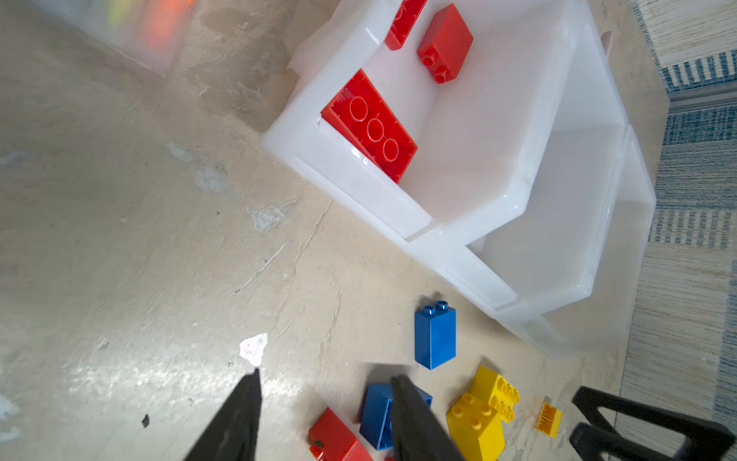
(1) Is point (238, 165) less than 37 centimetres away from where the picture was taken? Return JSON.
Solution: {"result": true}
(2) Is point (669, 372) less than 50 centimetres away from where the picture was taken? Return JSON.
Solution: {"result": false}
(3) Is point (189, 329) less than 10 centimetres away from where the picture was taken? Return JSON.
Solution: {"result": false}
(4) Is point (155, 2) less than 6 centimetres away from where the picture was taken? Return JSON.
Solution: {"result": false}
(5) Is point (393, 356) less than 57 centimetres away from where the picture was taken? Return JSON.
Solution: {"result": true}
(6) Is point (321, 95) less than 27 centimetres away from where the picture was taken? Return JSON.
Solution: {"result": true}
